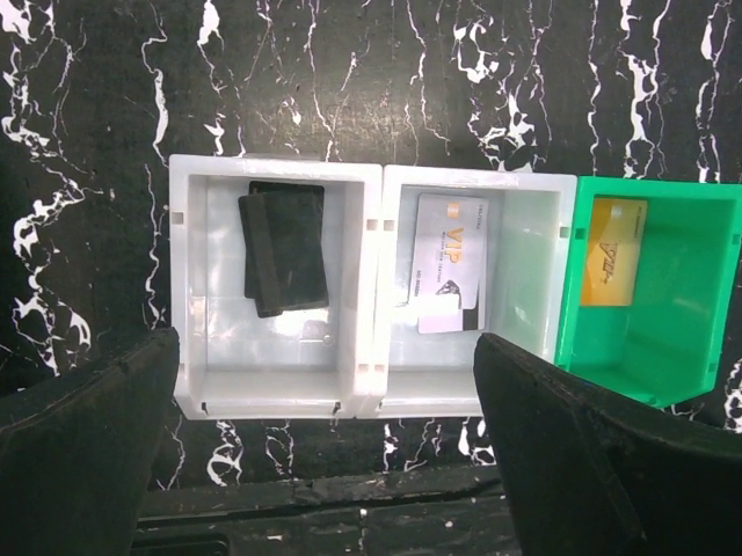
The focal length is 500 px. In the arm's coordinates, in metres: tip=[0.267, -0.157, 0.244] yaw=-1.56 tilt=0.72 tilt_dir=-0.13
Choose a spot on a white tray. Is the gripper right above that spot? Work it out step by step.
White tray: at (361, 388)
Spot straight below the gripper: (290, 258)
Gap right in the picture ≈ 0.040 m
Gap up in the picture ≈ -0.073 m
Picture right, in the arm's axes = (cos(yaw), sin(yaw)) = (cos(-1.56), sin(-1.56)) = (0.011, -1.000)
Picture up, in the arm's axes = (-sin(yaw), cos(yaw)) = (1.000, 0.011)
Move = gap right · picture right + gap up · picture up = 0.040 · (0.011, -1.000) + (-0.073) · (1.000, 0.011) = (-0.073, -0.041) m
Goal = tip + move = (0.267, -0.157) + (-0.073, -0.041) = (0.194, -0.198) m
Distance to move = √((-0.073)² + (-0.041)²) = 0.084 m
Lined up (within 0.02 m)? 0.084 ≥ 0.02, so no
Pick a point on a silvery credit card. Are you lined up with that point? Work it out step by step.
Silvery credit card: at (448, 262)
Spot straight below the gripper: (290, 258)
Gap right in the picture ≈ 0.120 m
Gap up in the picture ≈ -0.004 m
Picture right, in the arm's axes = (cos(yaw), sin(yaw)) = (cos(-1.56), sin(-1.56)) = (0.011, -1.000)
Picture up, in the arm's axes = (-sin(yaw), cos(yaw)) = (1.000, 0.011)
Move = gap right · picture right + gap up · picture up = 0.120 · (0.011, -1.000) + (-0.004) · (1.000, 0.011) = (-0.003, -0.120) m
Goal = tip + move = (0.267, -0.157) + (-0.003, -0.120) = (0.264, -0.277) m
Distance to move = √((-0.003)² + (-0.120)²) = 0.120 m
Lined up (within 0.02 m)? 0.120 ≥ 0.02, so no
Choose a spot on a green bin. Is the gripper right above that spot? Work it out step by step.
Green bin: at (661, 349)
Spot straight below the gripper: (290, 258)
Gap right in the picture ≈ 0.279 m
Gap up in the picture ≈ -0.068 m
Picture right, in the arm's axes = (cos(yaw), sin(yaw)) = (cos(-1.56), sin(-1.56)) = (0.011, -1.000)
Picture up, in the arm's axes = (-sin(yaw), cos(yaw)) = (1.000, 0.011)
Move = gap right · picture right + gap up · picture up = 0.279 · (0.011, -1.000) + (-0.068) · (1.000, 0.011) = (-0.065, -0.280) m
Goal = tip + move = (0.267, -0.157) + (-0.065, -0.280) = (0.202, -0.437) m
Distance to move = √((-0.065)² + (-0.280)²) = 0.287 m
Lined up (within 0.02 m)? 0.287 ≥ 0.02, so no
